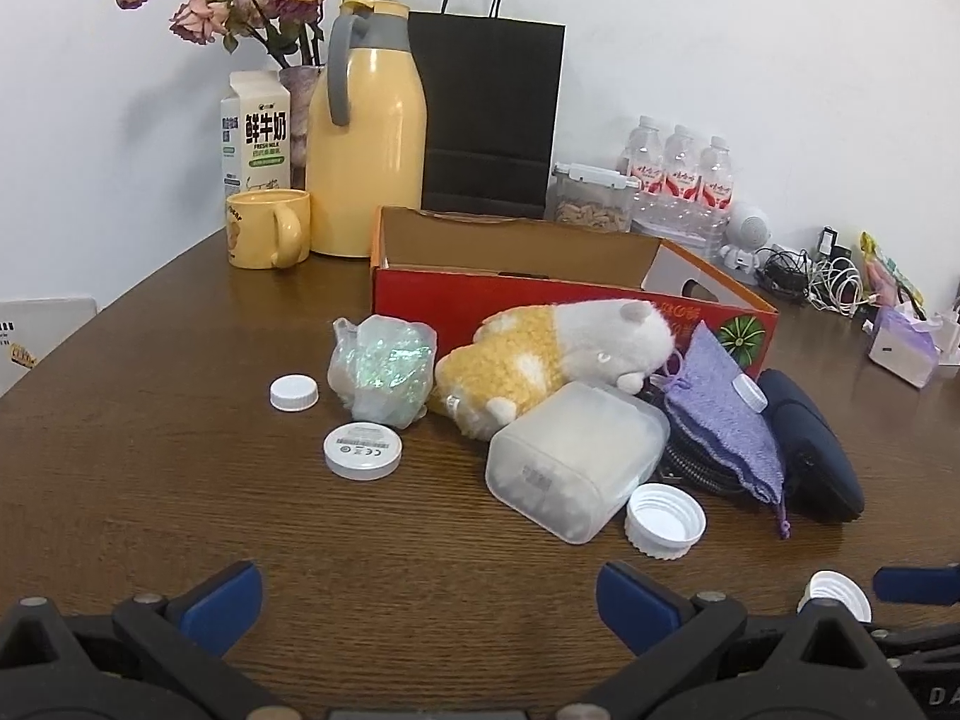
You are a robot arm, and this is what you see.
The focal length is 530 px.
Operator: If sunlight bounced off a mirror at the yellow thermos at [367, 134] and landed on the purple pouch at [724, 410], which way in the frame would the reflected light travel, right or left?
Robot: Right
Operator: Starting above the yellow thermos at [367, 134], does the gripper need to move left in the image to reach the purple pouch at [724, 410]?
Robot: No
